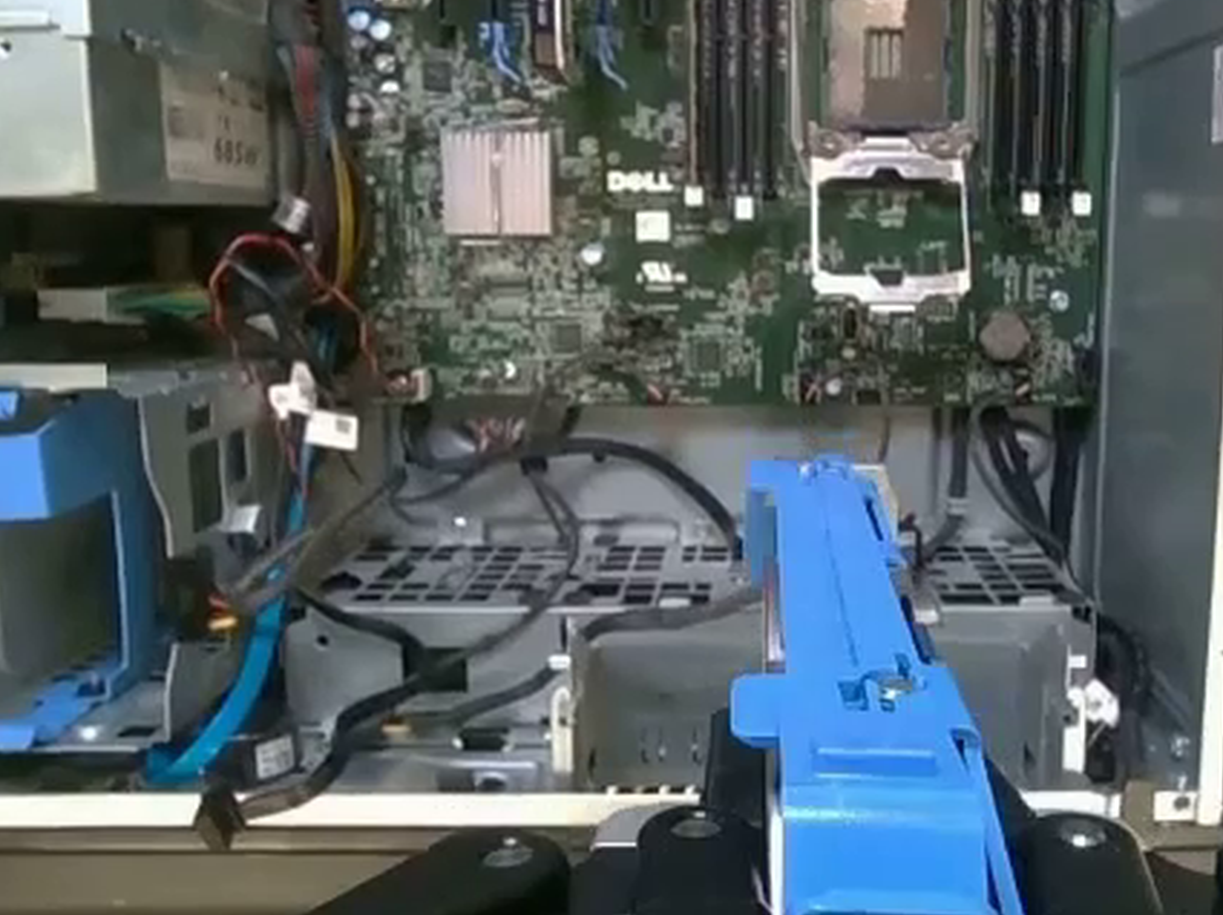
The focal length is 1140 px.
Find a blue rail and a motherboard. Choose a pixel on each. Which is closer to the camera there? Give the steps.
Blue rail: at (856, 709), depth ≈ 13.0 cm
Motherboard: at (755, 73), depth ≈ 46.8 cm
Compare the depths: 13.0 < 46.8
Answer: blue rail
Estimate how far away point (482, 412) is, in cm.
49.5
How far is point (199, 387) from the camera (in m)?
0.386
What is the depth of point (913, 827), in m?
0.104
